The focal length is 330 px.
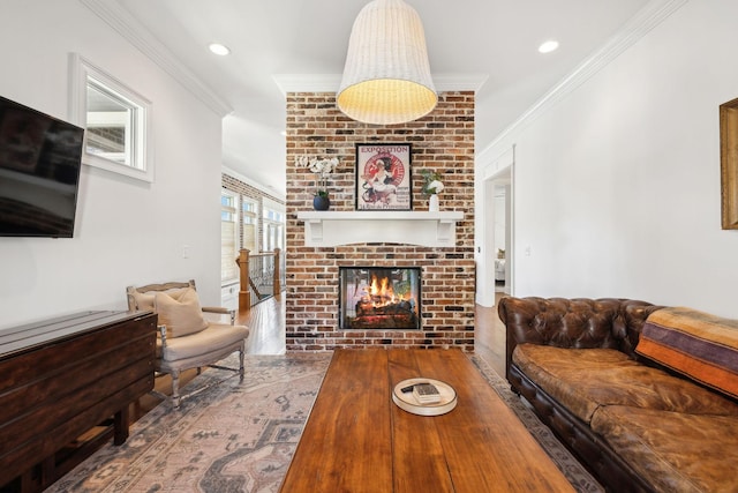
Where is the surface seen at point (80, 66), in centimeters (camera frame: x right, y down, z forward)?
(-185, -115, 210)

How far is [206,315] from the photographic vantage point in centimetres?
423

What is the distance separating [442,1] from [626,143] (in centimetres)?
184

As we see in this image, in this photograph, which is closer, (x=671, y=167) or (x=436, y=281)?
(x=671, y=167)

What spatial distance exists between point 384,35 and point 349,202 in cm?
206

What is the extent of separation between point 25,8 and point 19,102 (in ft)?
1.72

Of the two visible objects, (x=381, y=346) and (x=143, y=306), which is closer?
(x=143, y=306)

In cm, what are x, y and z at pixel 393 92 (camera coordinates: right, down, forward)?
(14, -88, 188)

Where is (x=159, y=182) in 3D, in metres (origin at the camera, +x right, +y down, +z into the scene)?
(-1.86, -0.57, 2.92)

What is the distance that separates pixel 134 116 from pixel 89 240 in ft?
3.81

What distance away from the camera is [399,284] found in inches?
139

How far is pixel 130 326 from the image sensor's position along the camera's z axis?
6.43 ft

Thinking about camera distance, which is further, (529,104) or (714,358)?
(529,104)

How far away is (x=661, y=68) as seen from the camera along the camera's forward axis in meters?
2.33

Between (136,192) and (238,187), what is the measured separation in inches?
203

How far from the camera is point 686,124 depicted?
2133 mm

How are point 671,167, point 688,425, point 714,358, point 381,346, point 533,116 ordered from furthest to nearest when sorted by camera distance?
1. point 533,116
2. point 381,346
3. point 671,167
4. point 714,358
5. point 688,425

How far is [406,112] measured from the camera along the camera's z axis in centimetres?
193

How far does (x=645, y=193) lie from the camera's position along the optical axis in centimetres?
248

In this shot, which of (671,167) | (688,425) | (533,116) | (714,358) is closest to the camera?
(688,425)

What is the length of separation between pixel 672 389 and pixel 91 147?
12.3 ft

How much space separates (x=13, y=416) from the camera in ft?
4.29

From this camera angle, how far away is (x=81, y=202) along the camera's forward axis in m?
2.15
